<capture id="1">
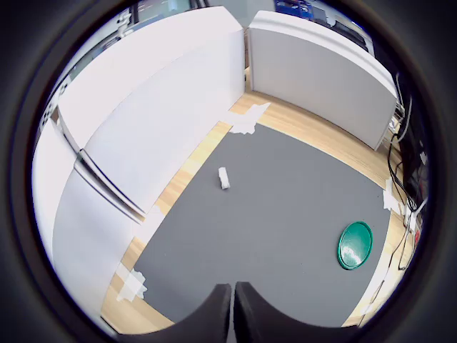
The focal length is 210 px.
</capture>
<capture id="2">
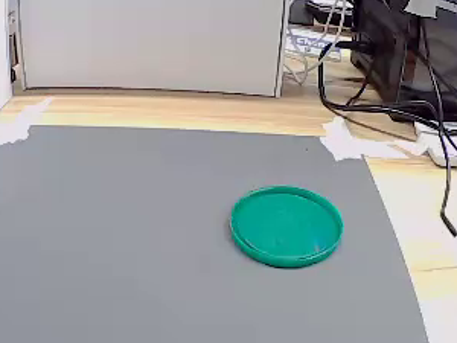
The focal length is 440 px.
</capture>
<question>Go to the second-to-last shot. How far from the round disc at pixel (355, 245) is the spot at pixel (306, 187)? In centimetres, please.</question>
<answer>14.3</answer>
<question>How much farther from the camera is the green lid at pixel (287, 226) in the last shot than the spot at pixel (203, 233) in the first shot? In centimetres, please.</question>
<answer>4.3</answer>
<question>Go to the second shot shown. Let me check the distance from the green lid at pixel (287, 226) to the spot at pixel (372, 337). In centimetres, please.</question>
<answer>11.7</answer>
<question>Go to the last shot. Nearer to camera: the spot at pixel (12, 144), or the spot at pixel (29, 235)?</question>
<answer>spot at pixel (29, 235)</answer>
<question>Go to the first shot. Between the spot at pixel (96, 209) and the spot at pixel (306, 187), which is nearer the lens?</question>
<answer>spot at pixel (96, 209)</answer>
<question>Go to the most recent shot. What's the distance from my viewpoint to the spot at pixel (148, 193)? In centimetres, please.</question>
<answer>35.2</answer>
